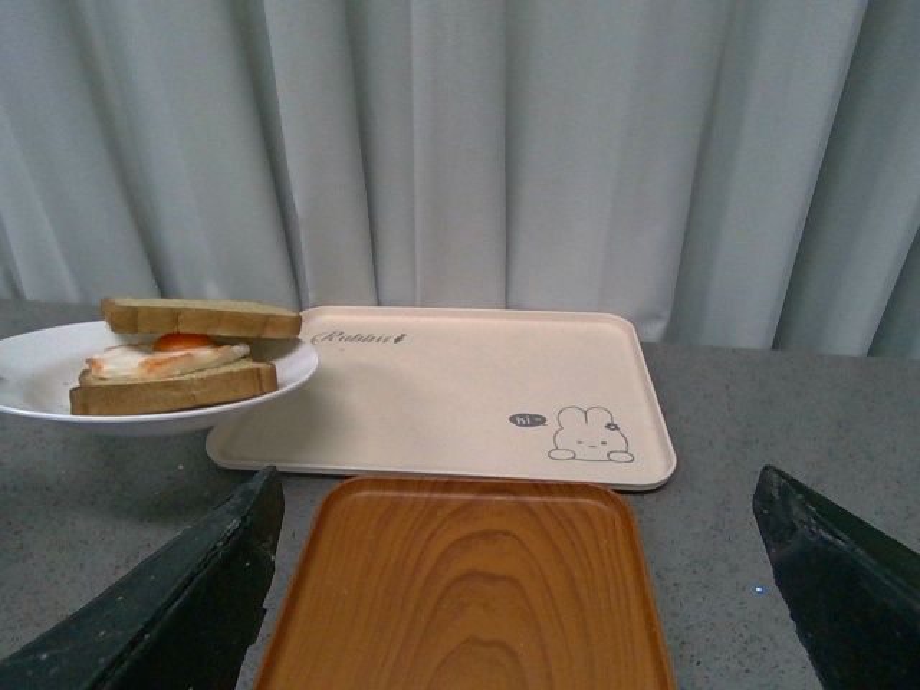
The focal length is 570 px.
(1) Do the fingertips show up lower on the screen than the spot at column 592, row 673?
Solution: no
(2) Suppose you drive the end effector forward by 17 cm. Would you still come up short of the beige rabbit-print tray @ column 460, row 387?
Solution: yes
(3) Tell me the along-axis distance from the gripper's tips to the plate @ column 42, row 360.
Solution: 28.0 cm
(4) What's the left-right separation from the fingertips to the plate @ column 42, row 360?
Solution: 31.6 cm left
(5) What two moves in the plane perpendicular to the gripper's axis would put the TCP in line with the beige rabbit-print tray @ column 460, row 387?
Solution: 1.0 cm left / 23.4 cm down
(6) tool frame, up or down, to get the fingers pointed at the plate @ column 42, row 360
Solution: down
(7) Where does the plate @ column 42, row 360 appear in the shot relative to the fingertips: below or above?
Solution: above
